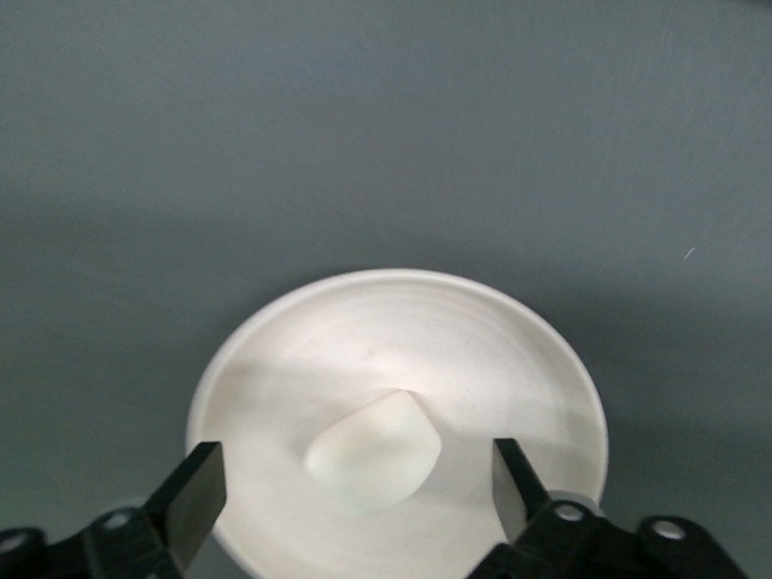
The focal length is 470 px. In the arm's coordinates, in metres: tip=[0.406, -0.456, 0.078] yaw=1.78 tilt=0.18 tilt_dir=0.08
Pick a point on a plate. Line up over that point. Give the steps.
Plate: at (360, 337)
Spot straight below the gripper: (373, 376)
Error right in the picture ≈ -0.006 m
Error up in the picture ≈ 0.022 m
Picture right, in the arm's axes = (cos(yaw), sin(yaw)) = (cos(1.78), sin(1.78)) = (-0.208, 0.978)
Picture up, in the arm's axes = (-sin(yaw), cos(yaw)) = (-0.978, -0.208)
Move = error right × picture right + error up × picture up = -0.006 × (-0.208, 0.978) + 0.022 × (-0.978, -0.208) = (-0.020, -0.010) m
Target = tip + move = (0.406, -0.456) + (-0.020, -0.010) = (0.386, -0.466) m
Length of the move = √((-0.020)² + (-0.010)²) = 0.022 m
Lined up already (within 0.02 m)? 0.022 ≥ 0.02, so no
